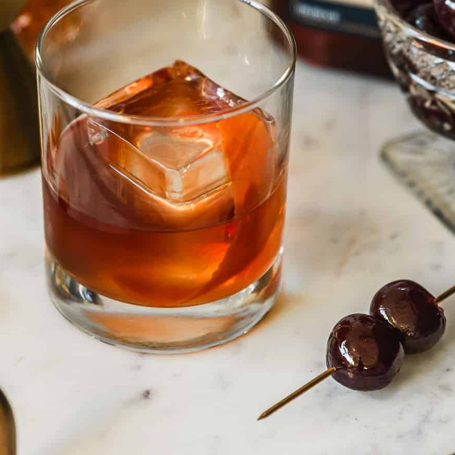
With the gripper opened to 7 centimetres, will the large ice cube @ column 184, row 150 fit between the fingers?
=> Yes
